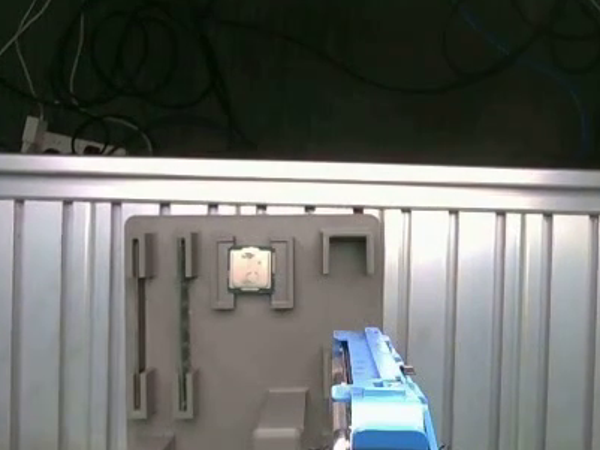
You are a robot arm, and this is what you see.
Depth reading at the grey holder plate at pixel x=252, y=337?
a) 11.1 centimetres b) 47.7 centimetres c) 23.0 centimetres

b) 47.7 centimetres

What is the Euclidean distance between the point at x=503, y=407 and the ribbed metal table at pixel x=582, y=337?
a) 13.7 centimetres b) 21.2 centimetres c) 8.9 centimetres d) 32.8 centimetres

c) 8.9 centimetres

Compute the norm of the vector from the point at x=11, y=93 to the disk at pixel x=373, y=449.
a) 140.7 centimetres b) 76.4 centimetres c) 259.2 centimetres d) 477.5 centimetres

a) 140.7 centimetres

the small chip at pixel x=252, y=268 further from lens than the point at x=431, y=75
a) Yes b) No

b) No

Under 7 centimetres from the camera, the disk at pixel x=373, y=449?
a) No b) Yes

a) No

